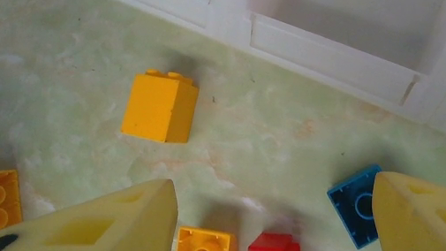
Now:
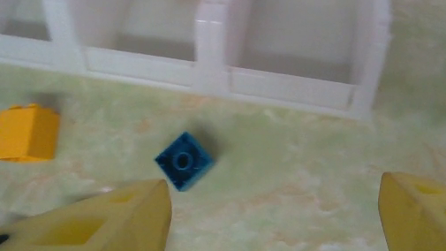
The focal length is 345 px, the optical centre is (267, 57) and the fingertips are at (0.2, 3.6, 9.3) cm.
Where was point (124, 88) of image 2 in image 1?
[283, 73]
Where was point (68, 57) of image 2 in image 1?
[229, 23]
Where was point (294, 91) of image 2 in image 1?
out of view
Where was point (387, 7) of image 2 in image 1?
out of view
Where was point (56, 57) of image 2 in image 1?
[212, 20]
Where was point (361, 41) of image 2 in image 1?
out of view
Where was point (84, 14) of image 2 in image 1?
out of view
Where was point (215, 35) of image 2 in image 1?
out of view
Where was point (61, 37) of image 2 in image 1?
out of view
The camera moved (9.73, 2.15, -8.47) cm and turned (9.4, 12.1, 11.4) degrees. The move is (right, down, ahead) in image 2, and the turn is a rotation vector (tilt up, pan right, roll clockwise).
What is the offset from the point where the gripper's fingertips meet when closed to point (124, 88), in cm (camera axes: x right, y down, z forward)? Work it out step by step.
In image 1: (283, 73)
Lens distortion: small
Corrected for the turn = (283, 73) rotated by (-9.4, -12.1, -11.4) degrees = (218, 135)
Parallax in x = 218 − 124 = 94 px
Pixels from centre = 218 − 267 = -49 px
Depth = (focal length × move right − pixels from centre × move ahead) / parallax = (345 × 9.73 − (-49) × (-8.47)) / 94 = (3356.85 − 415.03) / 94 = 2941.82 / 94 = 31.3 cm
Right of the camera ≈ -13.1 cm
Down from the camera ≈ 2.9 cm
Offset = (right, down, depth) − fingertips = (-13.1, 2.9, 31.3) − (0.2, 3.6, 9.3) = (-13.3, -0.7, 22.0) cm
Would closing now pinch that exact spot? no
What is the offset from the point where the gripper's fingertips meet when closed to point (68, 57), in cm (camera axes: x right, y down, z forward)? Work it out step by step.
In image 1: (229, 23)
Lens distortion: small
Corrected for the turn = (229, 23) rotated by (-9.4, -12.1, -11.4) degrees = (152, 95)
Parallax in x = 152 − 68 = 84 px
Pixels from centre = 152 − 267 = -115 px
Depth = (focal length × move right − pixels from centre × move ahead) / parallax = (345 × 9.73 − (-115) × (-8.47)) / 84 = (3356.85 − 974.05) / 84 = 2382.8 / 84 = 28.4 cm
Right of the camera ≈ -16.5 cm
Down from the camera ≈ 0.1 cm
Offset = (right, down, depth) − fingertips = (-16.5, 0.1, 28.4) − (0.2, 3.6, 9.3) = (-16.7, -3.5, 19.1) cm
Would closing now pinch that exact spot? no
